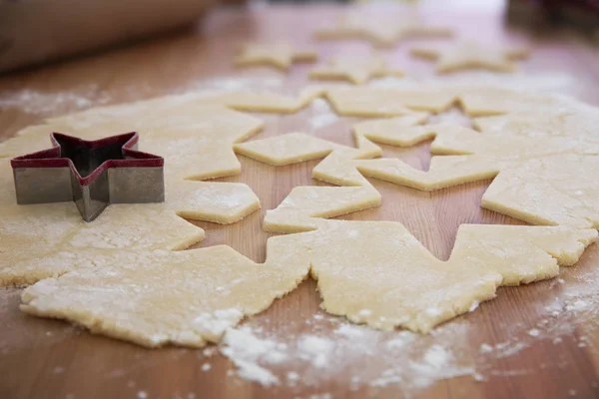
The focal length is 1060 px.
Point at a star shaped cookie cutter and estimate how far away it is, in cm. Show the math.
Location: (90, 174)
Opposite edges: (14, 174), (162, 174)
Span in the image = 162 - 14 = 148 px
Actual span ≈ 6.7 cm
Depth = focal length · actual span / span in the image = 1060 · 6.7 / 148 = 48.0 cm
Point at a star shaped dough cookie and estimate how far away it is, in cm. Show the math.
Location: (380, 29)
Opposite edges: (317, 29), (450, 29)
Span in the image = 450 - 317 = 133 px
Actual span ≈ 10.8 cm
Depth = focal length · actual span / span in the image = 1060 · 10.8 / 133 = 86.1 cm
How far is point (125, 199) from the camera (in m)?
0.49
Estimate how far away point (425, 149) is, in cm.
57.4
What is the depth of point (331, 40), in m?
0.85
